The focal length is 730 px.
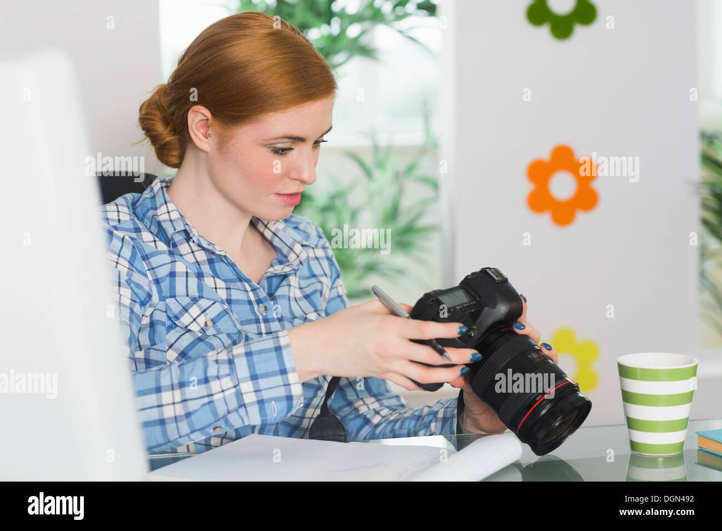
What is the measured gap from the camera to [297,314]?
1226 mm

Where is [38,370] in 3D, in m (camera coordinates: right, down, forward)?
(-0.22, 0.07, 0.49)

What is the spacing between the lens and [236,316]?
1.15 metres

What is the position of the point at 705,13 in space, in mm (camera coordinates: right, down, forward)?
(1543, -1129, 3293)

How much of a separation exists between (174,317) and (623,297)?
5.02 feet

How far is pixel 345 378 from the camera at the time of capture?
1.23 m

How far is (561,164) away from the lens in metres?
2.13

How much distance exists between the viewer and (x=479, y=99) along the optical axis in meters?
2.08

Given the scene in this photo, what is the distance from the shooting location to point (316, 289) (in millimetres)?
1287

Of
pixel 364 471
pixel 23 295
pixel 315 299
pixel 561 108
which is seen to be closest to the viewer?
pixel 23 295

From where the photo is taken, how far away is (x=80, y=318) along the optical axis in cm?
49

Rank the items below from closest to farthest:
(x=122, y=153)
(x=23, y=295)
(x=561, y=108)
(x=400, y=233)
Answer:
(x=23, y=295) < (x=122, y=153) < (x=561, y=108) < (x=400, y=233)

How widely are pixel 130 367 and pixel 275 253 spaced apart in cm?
41

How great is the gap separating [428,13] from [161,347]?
1.86 m

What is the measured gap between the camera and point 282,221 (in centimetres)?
135

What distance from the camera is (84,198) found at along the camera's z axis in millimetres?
511

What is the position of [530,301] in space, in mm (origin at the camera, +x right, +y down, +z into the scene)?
(490, 105, 2129)

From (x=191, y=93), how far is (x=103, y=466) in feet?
2.49

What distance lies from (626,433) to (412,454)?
0.30 metres

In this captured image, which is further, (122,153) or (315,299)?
(122,153)

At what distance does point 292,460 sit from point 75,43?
114 centimetres

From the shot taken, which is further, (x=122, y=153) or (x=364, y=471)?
(x=122, y=153)

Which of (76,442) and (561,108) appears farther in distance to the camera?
(561,108)
